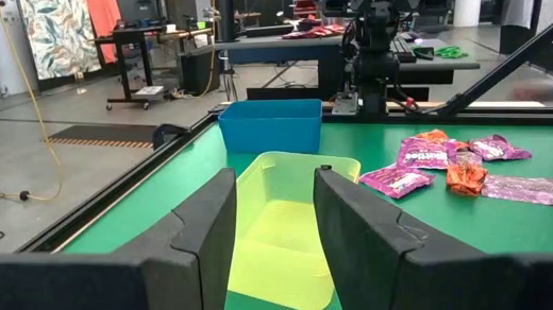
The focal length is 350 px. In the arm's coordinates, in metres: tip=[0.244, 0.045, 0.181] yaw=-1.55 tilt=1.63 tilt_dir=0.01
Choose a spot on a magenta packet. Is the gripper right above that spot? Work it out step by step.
Magenta packet: pixel (394, 181)
Spot straight below the gripper: below the image
Gap right in the image: about 0.187 m
Gap up in the image: about 0.336 m
Image right, in the arm's axes = (cos(yaw), sin(yaw)) = (cos(-1.55), sin(-1.55)) = (0.021, -1.000)
Image up, in the arm's axes = (-sin(yaw), cos(yaw)) = (1.000, 0.021)
Move = gap right * image right + gap up * image up = 0.187 * (0.021, -1.000) + 0.336 * (1.000, 0.021) = (0.340, -0.180) m
New position = tip + move = (0.244, 0.045) + (0.340, -0.180) = (0.584, -0.135) m
Length of the move = sqrt(0.340^2 + (-0.180)^2) = 0.385 m
Lined up (within 0.02 m)? 0.385 >= 0.02, so no
